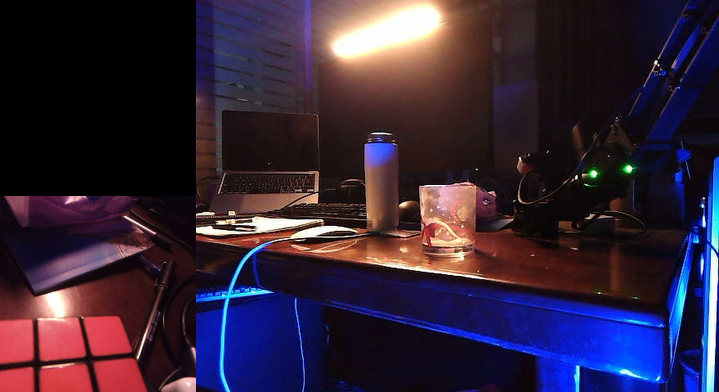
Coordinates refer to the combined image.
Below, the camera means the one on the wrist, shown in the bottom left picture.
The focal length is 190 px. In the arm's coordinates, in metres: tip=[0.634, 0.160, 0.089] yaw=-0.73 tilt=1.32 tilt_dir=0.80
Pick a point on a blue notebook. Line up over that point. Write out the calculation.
Blue notebook: at (69, 257)
Spot straight below the gripper: (54, 365)
Offset right in the picture ≈ 0.006 m
Offset up in the picture ≈ 0.117 m
Picture right, in the arm's axes = (cos(yaw), sin(yaw)) = (cos(-0.73), sin(-0.73)) = (0.745, -0.667)
Picture up, in the arm's axes = (-sin(yaw), cos(yaw)) = (0.667, 0.745)
Move = offset right × picture right + offset up × picture up = 0.006 × (0.745, -0.667) + 0.117 × (0.667, 0.745) = (0.083, 0.083) m
Goal = tip + move = (0.634, 0.160) + (0.083, 0.083) = (0.717, 0.243) m
Length of the move = √(0.083² + 0.083²) = 0.117 m
Already lined up (within 0.02 m)? 0.117 ≥ 0.02, so no
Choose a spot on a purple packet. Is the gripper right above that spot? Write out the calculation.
Purple packet: at (73, 210)
Spot straight below the gripper: (54, 365)
Offset right in the picture ≈ 0.004 m
Offset up in the picture ≈ 0.146 m
Picture right, in the arm's axes = (cos(yaw), sin(yaw)) = (cos(-0.73), sin(-0.73)) = (0.745, -0.667)
Picture up, in the arm's axes = (-sin(yaw), cos(yaw)) = (0.667, 0.745)
Move = offset right × picture right + offset up × picture up = 0.004 × (0.745, -0.667) + 0.146 × (0.667, 0.745) = (0.100, 0.106) m
Goal = tip + move = (0.634, 0.160) + (0.100, 0.106) = (0.734, 0.266) m
Length of the move = √(0.100² + 0.106²) = 0.146 m
Lined up (within 0.02 m)? 0.146 ≥ 0.02, so no
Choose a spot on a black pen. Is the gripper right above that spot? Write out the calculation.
Black pen: at (155, 314)
Spot straight below the gripper: (54, 365)
Offset right in the picture ≈ 0.084 m
Offset up in the picture ≈ 0.062 m
Picture right, in the arm's axes = (cos(yaw), sin(yaw)) = (cos(-0.73), sin(-0.73)) = (0.745, -0.667)
Picture up, in the arm's axes = (-sin(yaw), cos(yaw)) = (0.667, 0.745)
Move = offset right × picture right + offset up × picture up = 0.084 × (0.745, -0.667) + 0.062 × (0.667, 0.745) = (0.104, -0.010) m
Goal = tip + move = (0.634, 0.160) + (0.104, -0.010) = (0.738, 0.150) m
Length of the move = √(0.104² + (-0.010)²) = 0.104 m
Lined up (within 0.02 m)? 0.104 ≥ 0.02, so no
